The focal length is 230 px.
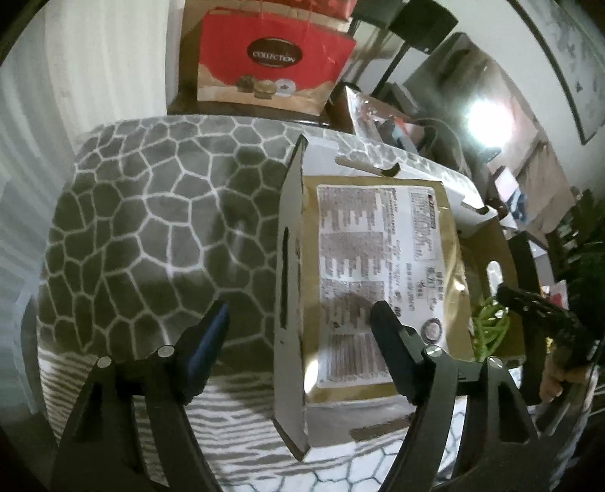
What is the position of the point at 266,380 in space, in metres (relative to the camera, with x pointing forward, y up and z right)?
(0.132, -0.088, -0.022)

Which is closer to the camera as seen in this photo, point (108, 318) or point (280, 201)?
point (108, 318)

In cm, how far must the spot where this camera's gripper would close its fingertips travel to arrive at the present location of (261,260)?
4.9

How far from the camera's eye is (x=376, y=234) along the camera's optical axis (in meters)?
0.12

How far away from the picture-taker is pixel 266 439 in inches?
4.44

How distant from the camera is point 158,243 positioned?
0.475 feet

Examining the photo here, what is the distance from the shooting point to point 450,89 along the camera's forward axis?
0.63 metres

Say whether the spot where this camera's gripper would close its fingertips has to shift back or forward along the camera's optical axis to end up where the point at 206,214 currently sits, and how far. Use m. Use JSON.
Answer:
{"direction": "forward", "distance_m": 0.034}

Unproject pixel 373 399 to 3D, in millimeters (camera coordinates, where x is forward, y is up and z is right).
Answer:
(91, -75, 35)

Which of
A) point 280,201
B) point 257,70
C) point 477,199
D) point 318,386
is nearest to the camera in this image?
point 318,386

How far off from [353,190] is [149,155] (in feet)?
0.58

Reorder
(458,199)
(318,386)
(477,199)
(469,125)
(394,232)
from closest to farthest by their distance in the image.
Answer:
(318,386) → (394,232) → (458,199) → (477,199) → (469,125)

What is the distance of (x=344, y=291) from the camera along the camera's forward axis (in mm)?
116

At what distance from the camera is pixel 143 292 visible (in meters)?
0.13

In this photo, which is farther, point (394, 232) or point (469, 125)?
point (469, 125)

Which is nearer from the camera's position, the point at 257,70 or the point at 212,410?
the point at 212,410

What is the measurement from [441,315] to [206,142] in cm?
22.8

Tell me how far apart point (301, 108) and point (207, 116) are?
401 mm

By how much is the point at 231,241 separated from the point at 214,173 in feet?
0.21

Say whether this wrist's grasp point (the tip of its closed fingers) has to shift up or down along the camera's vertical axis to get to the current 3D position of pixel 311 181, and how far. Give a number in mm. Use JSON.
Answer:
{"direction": "up", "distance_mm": 71}

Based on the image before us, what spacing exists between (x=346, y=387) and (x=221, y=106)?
58.3cm

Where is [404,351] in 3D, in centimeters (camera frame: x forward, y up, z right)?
(7.7, -4.1, 4.0)

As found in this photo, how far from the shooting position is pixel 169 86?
40.5cm

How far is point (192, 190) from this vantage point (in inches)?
6.64

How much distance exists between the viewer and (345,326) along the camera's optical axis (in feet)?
0.36

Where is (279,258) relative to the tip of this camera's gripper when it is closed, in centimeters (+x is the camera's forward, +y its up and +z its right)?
(2.7, 2.5, -1.4)

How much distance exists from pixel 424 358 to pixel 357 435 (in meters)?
0.06
